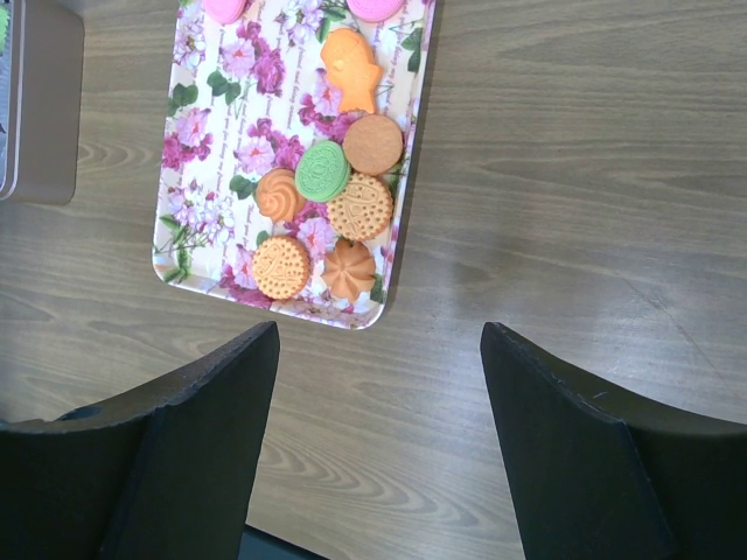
The side of the gripper that the dotted orange cookie near (281, 265) is on is the left.
The gripper's remaining advance to be level with the dotted orange cookie near (281, 265) is 14.5 cm.
Distance from the claw tips to the flower-printed rectangular tray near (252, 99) is estimated at 27.9 cm.
